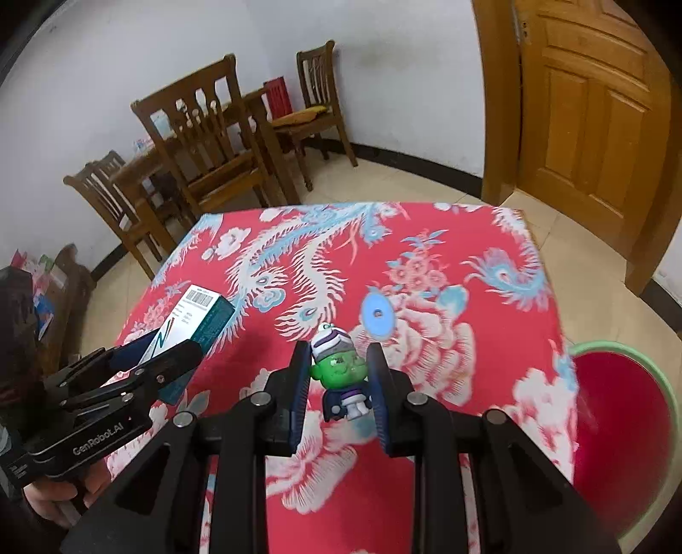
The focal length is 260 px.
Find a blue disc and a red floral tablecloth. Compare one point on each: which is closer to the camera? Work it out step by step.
Blue disc: pixel (377, 314), depth ≈ 23.7 cm
Red floral tablecloth: pixel (426, 256), depth ≈ 27.2 cm
Compare the depths: 23.7 < 27.2
Closer to the camera: blue disc
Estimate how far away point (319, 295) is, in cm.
27.0
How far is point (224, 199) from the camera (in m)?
1.001
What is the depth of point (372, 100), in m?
1.300
